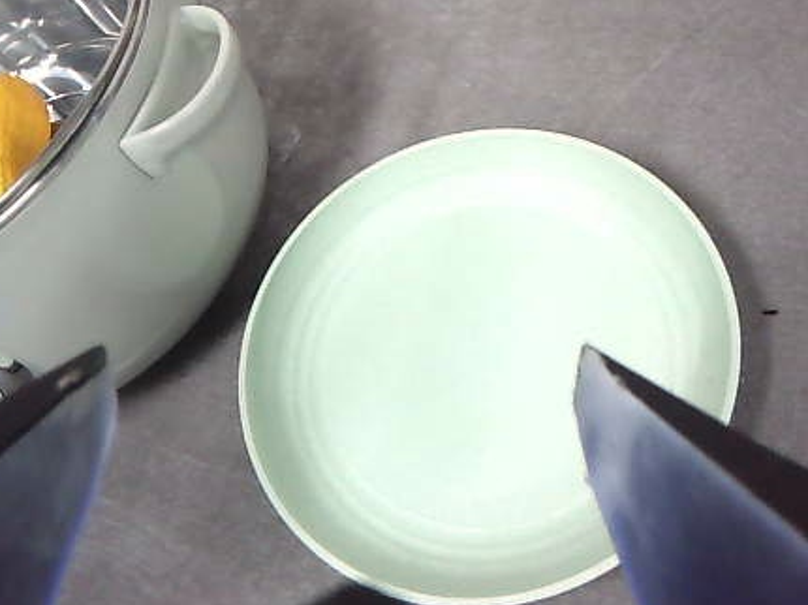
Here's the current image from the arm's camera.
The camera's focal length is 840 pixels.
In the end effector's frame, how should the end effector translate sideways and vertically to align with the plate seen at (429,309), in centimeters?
It's 3.8cm to the right and 10.6cm down in the gripper's frame.
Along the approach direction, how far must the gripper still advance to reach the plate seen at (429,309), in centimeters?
The plate seen at (429,309) is 21.7cm ahead.
